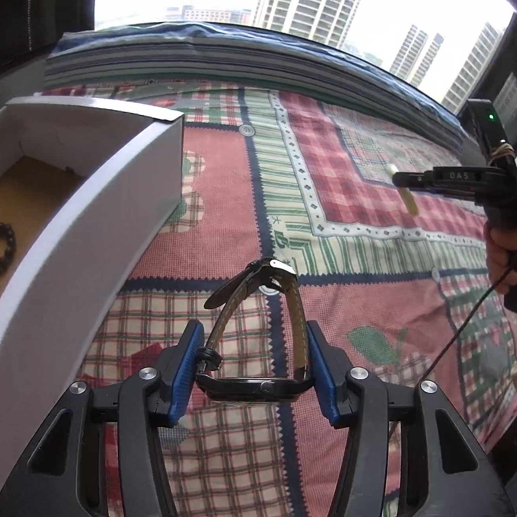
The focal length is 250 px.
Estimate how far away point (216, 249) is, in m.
0.224
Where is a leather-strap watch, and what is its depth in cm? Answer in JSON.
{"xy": [268, 271], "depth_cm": 12.3}
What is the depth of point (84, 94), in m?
0.312
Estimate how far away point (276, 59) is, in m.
0.377
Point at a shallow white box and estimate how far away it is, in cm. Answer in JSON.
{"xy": [49, 313], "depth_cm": 9.9}
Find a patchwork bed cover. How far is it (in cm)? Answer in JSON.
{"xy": [285, 176], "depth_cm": 29.5}
